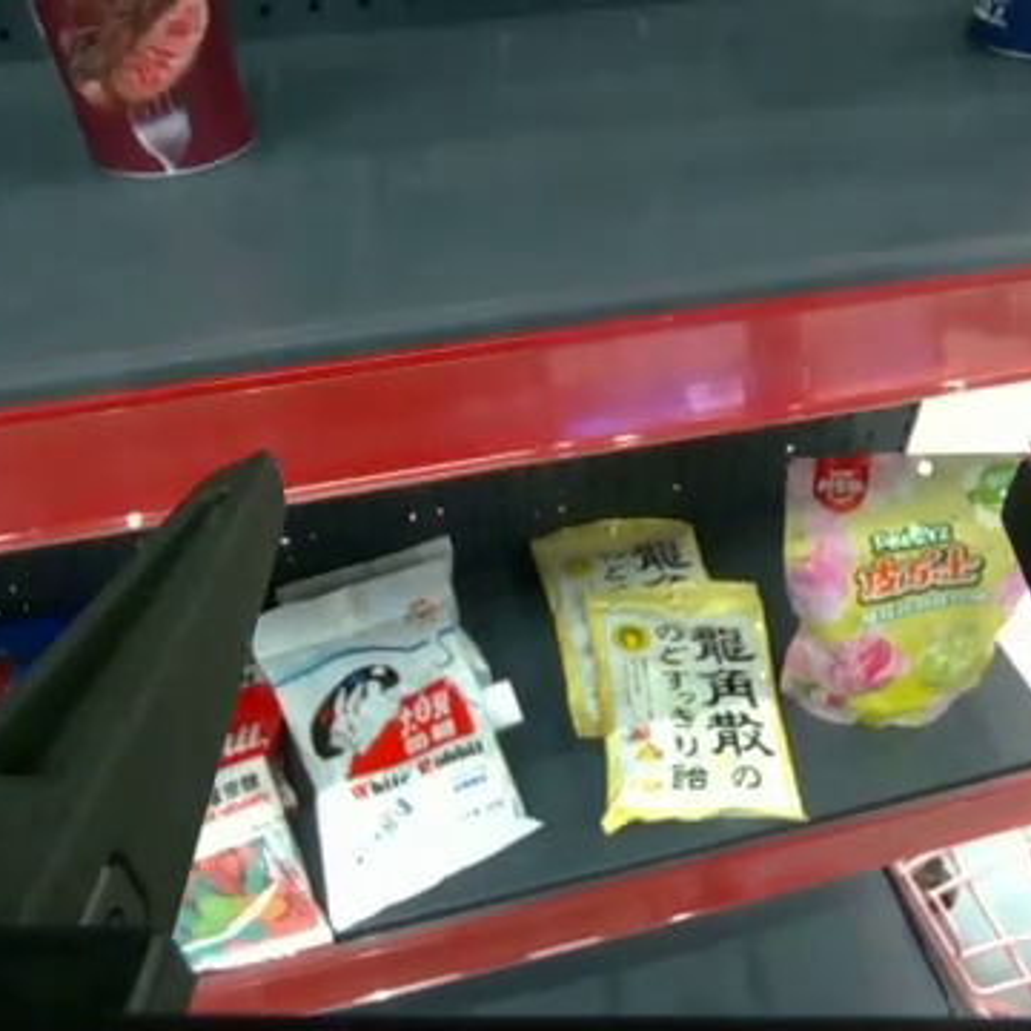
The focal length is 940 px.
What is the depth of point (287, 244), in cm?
32.1
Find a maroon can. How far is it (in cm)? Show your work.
Pixel: (144, 61)
Opposite edges: (70, 95), (232, 61)
Apparent span = sqrt((232 - 70)**2 + (95 - 61)**2) = 166 px
True span ~ 6.4 cm
Depth = focal length * true span / apparent span = 940 * 6.4 / 166 = 36.2 cm
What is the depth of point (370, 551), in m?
0.736
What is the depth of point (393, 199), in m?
0.345
